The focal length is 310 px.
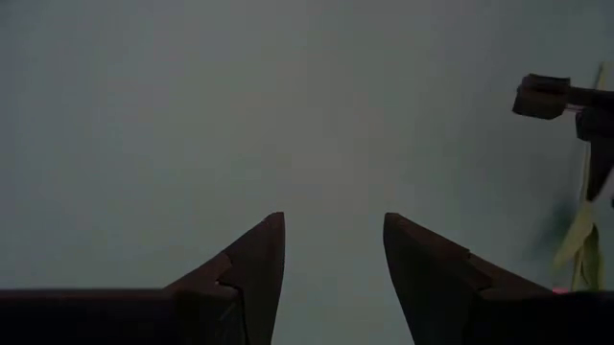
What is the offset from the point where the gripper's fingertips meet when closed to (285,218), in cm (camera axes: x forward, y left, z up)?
(17.8, 3.2, -2.0)

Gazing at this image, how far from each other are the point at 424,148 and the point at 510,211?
4.29 inches

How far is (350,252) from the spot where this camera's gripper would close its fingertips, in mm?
189

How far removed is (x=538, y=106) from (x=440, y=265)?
0.239 metres

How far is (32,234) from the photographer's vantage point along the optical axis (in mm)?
263

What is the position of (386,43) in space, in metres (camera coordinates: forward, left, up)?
(0.353, -0.088, 0.150)

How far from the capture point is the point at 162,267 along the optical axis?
0.877 ft

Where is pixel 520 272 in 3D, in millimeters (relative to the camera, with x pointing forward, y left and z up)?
(301, -207, -96)

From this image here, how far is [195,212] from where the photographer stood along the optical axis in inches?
11.13

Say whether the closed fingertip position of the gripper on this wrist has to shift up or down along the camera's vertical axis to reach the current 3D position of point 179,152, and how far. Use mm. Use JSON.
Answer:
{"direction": "up", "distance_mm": 40}

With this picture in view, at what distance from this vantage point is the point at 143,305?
35mm

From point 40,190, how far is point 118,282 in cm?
11.0

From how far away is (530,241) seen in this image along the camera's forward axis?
0.310m

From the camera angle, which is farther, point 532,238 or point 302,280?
point 532,238

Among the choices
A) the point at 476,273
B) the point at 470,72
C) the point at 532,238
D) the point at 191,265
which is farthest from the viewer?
the point at 470,72

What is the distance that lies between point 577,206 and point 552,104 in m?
0.159

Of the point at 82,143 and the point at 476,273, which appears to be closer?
the point at 476,273

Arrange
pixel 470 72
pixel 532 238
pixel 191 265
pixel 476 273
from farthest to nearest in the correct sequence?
pixel 470 72
pixel 532 238
pixel 191 265
pixel 476 273

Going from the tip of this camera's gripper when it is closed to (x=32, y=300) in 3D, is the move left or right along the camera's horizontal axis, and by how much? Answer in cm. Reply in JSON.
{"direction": "left", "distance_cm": 4.1}

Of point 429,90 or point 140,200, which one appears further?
point 429,90

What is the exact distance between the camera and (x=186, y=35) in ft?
1.080

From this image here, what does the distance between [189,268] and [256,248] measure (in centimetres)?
22.3

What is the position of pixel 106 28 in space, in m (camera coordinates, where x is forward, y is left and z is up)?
(0.321, 0.211, 0.154)

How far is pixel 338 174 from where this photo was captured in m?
0.307

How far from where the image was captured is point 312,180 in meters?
0.303

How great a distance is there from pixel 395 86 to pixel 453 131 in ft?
0.259

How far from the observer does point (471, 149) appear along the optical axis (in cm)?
33.0
